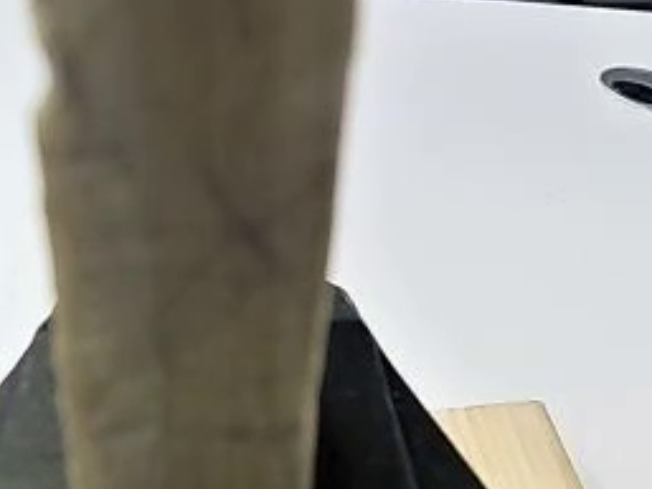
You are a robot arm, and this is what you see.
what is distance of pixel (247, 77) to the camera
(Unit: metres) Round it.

0.04 m

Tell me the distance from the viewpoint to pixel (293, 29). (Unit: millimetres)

40 mm

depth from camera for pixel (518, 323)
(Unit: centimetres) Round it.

27 cm

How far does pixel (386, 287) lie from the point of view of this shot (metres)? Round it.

0.27 m

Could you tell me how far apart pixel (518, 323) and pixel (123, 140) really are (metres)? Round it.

0.24 m

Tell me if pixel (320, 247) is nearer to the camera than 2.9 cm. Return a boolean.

false

